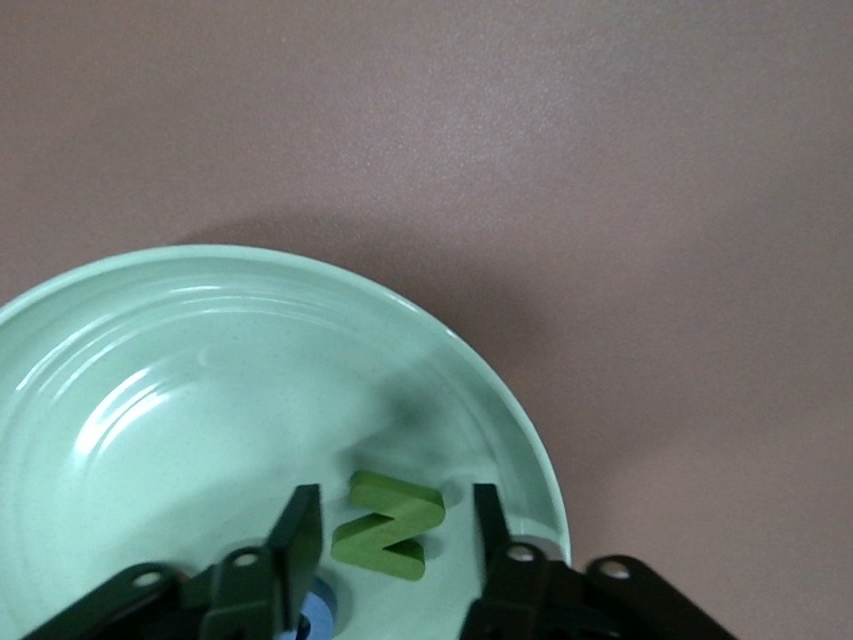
What are the camera-frame x, y, z coordinates of the green N-shaped letter, in m? The axes are x right, y down, z forward. Answer: (-0.018, 0.072, 0.167)
